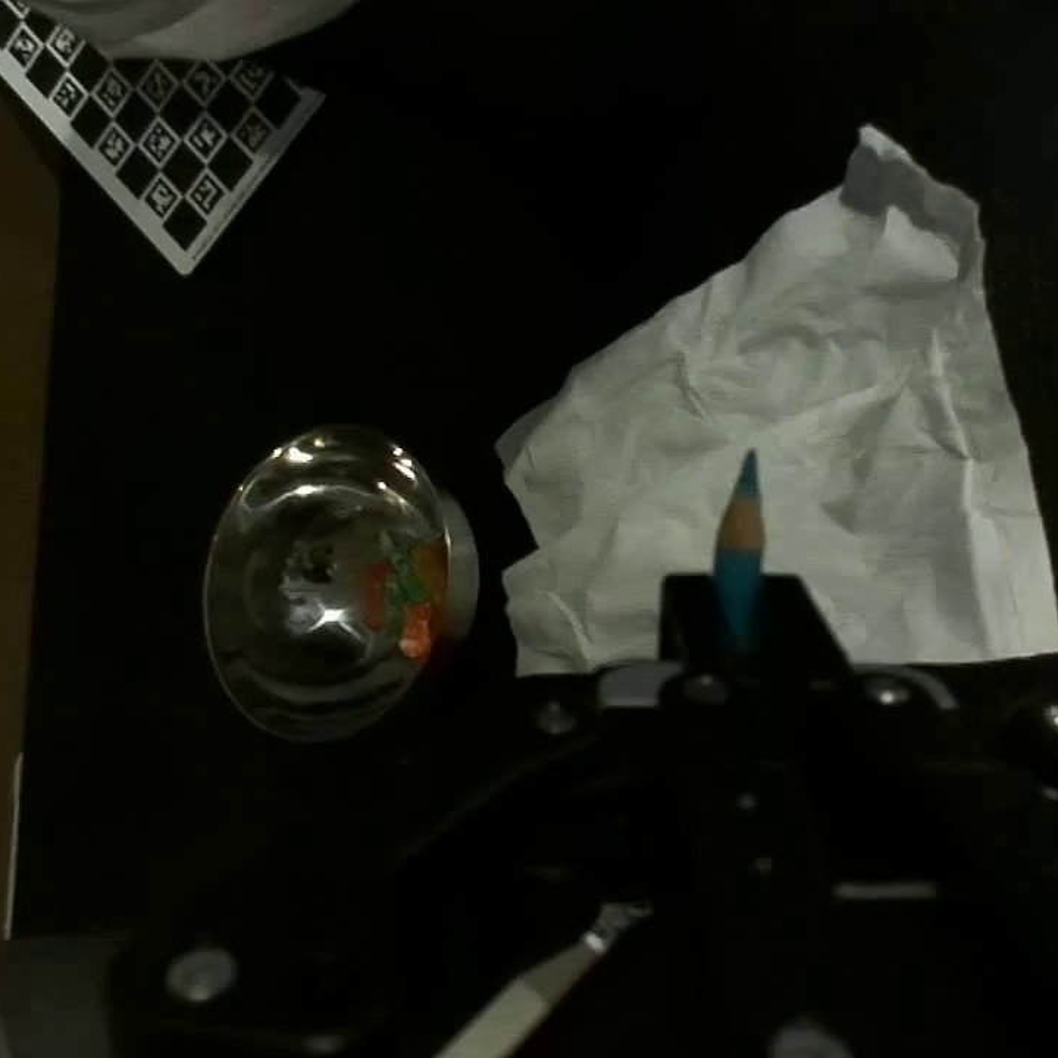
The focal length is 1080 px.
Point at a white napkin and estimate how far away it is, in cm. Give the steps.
Position in the image: (822, 362)
Endpoints: (500, 443), (1003, 384)
Size in the image = √((1003 - 500)² + (443 - 384)²) = 506 px
Real size ≈ 19.0 cm
Distance = focal length × real size / size in the image = 1080 × 19.0 / 506 = 40.6 cm
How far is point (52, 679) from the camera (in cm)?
57.1
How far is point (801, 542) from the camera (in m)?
0.372
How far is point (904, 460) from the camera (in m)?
0.353
